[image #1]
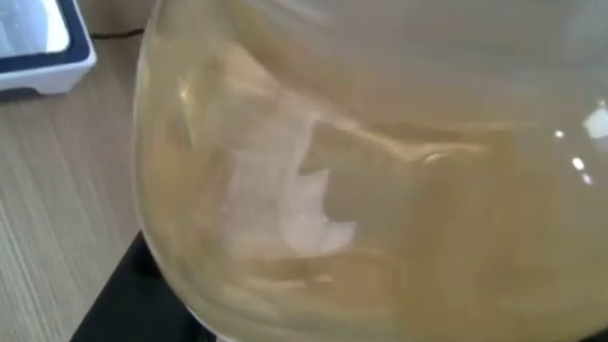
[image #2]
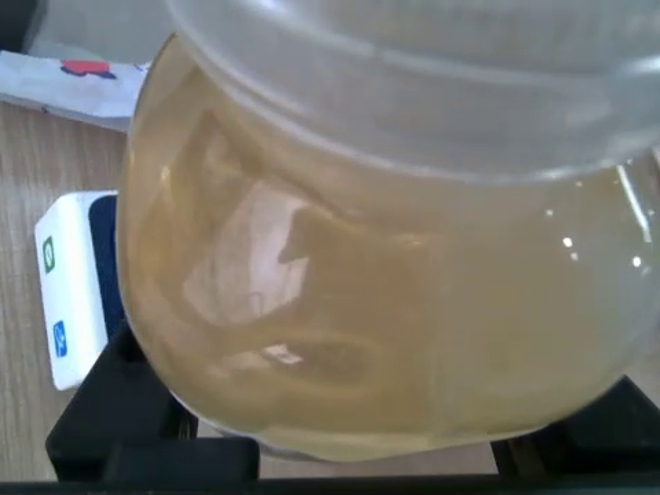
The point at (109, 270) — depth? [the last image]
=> 20.6 centimetres
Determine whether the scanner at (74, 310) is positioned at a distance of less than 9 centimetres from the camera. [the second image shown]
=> no
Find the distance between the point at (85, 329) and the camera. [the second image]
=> 19.3 centimetres
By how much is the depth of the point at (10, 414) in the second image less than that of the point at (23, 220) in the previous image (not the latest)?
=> 15.1 centimetres
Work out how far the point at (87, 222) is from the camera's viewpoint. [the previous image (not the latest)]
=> 39.3 centimetres
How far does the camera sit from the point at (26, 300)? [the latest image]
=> 22.6 centimetres
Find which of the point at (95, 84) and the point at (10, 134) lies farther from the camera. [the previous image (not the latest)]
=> the point at (95, 84)
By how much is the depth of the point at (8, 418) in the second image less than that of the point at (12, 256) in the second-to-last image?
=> 14.1 centimetres
